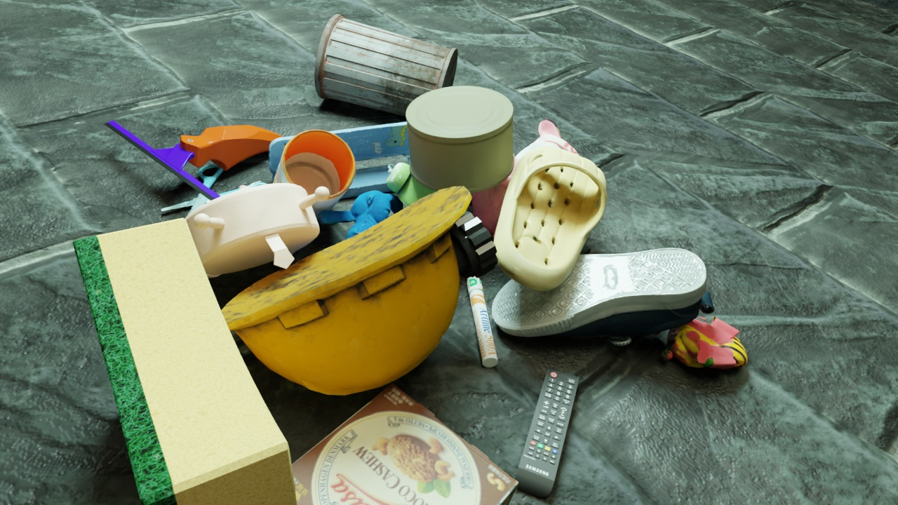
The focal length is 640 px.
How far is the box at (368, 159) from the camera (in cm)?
85.5
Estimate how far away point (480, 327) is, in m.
0.71
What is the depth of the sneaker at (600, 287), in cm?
70.6
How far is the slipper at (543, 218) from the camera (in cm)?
71.0
